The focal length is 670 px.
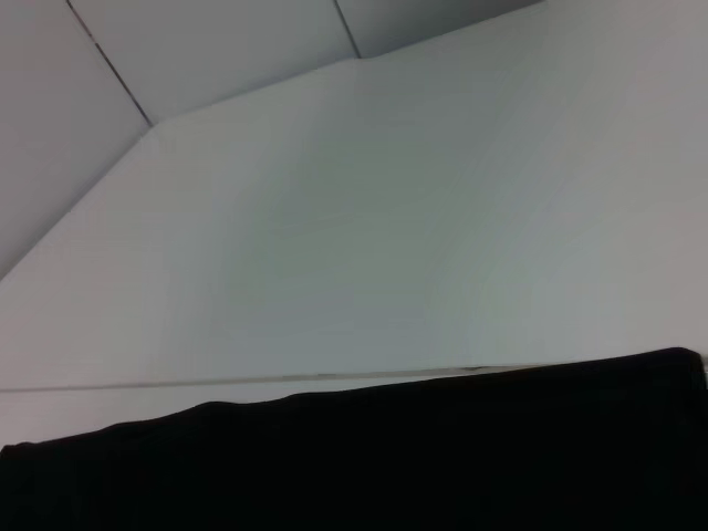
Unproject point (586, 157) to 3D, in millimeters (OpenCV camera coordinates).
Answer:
(179, -87, 535)

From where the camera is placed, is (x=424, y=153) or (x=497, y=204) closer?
(x=497, y=204)

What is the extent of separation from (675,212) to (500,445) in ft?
0.671

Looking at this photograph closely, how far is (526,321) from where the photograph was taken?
0.424m

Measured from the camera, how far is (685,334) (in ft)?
1.199

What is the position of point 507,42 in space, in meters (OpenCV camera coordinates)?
(0.171, -0.263, 0.788)

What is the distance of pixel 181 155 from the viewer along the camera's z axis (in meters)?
0.989

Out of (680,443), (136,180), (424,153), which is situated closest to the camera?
(680,443)

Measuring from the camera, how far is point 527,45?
2.472ft

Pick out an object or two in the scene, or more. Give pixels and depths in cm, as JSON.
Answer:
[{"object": "black shirt", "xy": [388, 469], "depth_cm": 37.5}]

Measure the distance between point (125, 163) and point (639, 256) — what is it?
0.874 m

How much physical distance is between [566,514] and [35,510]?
37.5cm

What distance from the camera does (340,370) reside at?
1.527 ft

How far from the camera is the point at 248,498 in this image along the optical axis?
1.329ft

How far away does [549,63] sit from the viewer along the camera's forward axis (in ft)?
2.278

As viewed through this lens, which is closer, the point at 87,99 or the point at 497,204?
the point at 497,204

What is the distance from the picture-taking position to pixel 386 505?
357mm

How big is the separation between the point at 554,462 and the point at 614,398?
4.7 cm
